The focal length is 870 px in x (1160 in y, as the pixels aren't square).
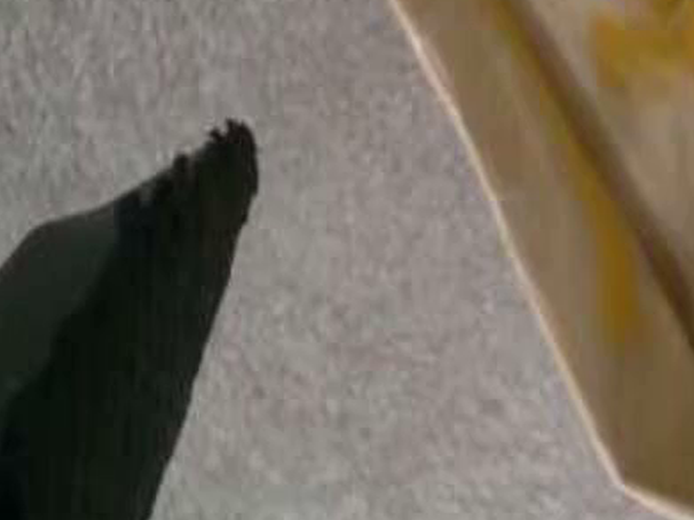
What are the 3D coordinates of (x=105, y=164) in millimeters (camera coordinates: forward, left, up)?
(231, 58, 19)

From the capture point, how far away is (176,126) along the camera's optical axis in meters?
0.225

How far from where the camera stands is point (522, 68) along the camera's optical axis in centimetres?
16.3

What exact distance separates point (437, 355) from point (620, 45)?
72 millimetres

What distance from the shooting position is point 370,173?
8.41 inches

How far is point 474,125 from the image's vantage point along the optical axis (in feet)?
0.459

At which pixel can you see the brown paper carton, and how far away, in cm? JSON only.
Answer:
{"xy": [682, 54], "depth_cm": 18.2}

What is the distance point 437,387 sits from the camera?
0.217m

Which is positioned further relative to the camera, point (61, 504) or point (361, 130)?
point (361, 130)

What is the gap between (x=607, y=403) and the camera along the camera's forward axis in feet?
0.471

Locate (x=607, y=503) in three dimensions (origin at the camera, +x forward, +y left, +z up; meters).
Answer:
(0.210, -0.064, -0.045)

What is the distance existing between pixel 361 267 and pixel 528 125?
73mm

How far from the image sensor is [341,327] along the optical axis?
0.725 feet

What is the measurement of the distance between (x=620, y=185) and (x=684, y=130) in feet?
0.057

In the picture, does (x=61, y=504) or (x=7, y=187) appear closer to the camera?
(x=61, y=504)

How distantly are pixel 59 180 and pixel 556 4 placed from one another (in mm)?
128

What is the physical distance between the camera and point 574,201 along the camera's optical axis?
154mm
